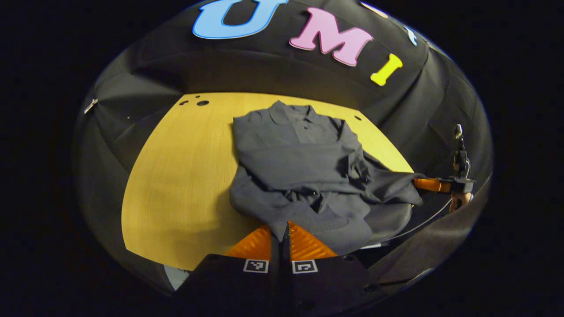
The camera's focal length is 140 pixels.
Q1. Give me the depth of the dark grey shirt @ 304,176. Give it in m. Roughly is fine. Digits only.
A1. 0.29

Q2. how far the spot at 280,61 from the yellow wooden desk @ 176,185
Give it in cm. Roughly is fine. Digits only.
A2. 60

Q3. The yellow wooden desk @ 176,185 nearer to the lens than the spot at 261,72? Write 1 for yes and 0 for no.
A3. 1

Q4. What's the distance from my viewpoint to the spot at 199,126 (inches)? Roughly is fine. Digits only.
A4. 15

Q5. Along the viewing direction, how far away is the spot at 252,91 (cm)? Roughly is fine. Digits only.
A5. 59

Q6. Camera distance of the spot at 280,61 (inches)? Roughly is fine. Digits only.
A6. 17

